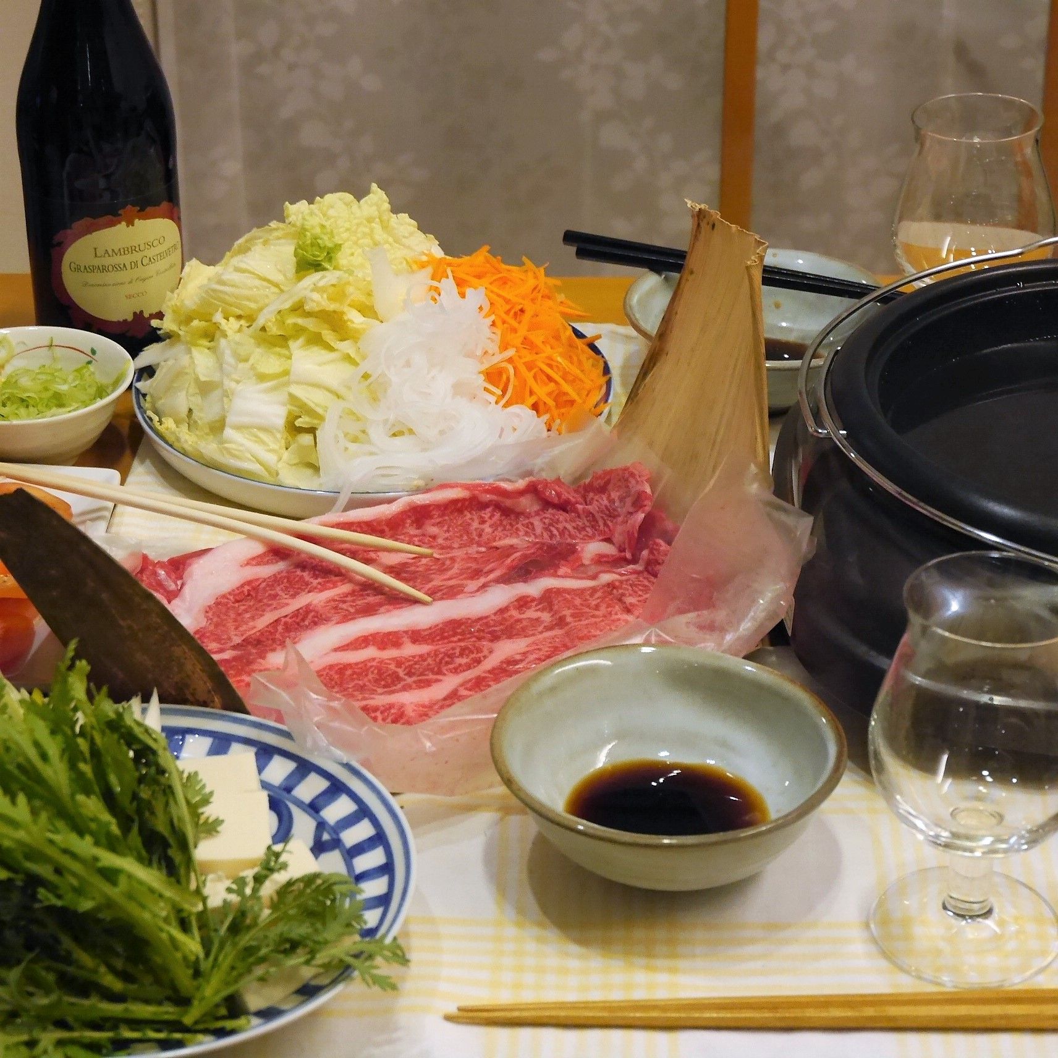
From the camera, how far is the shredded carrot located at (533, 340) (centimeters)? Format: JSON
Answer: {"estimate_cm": 107.9}
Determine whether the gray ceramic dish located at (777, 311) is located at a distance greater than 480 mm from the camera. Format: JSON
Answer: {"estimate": true}
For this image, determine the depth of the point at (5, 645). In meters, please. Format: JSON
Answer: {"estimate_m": 0.845}
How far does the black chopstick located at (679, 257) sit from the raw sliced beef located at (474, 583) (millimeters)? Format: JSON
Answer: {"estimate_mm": 250}
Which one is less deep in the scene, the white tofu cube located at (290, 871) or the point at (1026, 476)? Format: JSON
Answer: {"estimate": "white tofu cube located at (290, 871)"}
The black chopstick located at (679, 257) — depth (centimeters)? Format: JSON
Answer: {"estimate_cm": 106.7}
